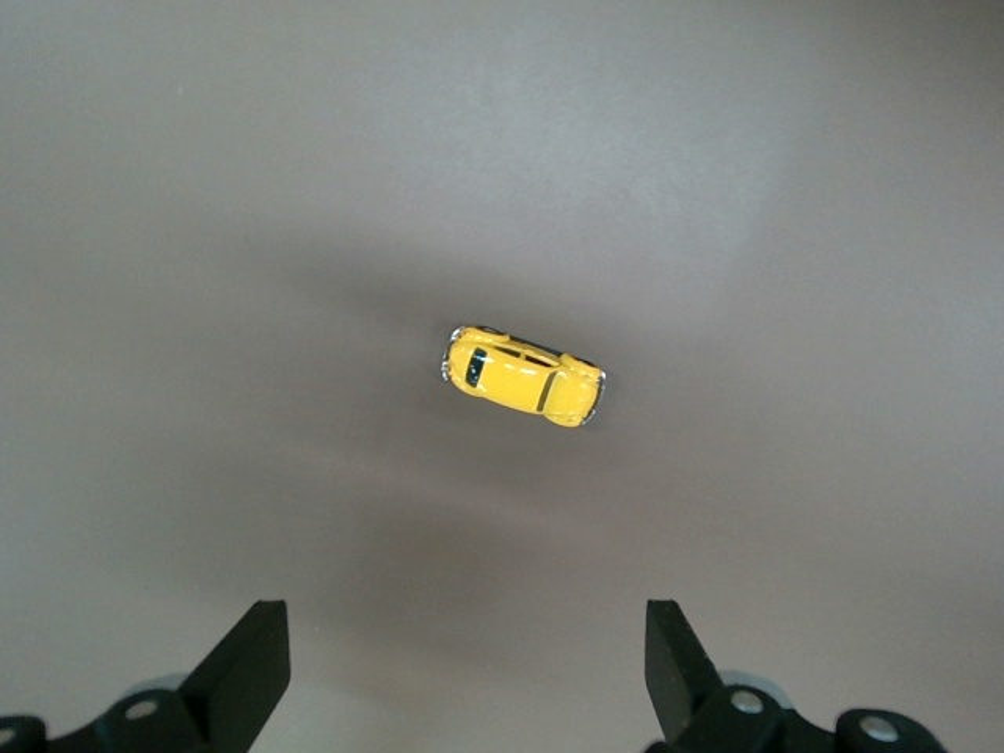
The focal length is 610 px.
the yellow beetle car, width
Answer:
Approx. 4.5 cm.
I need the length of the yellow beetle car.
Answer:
Approx. 11.0 cm.
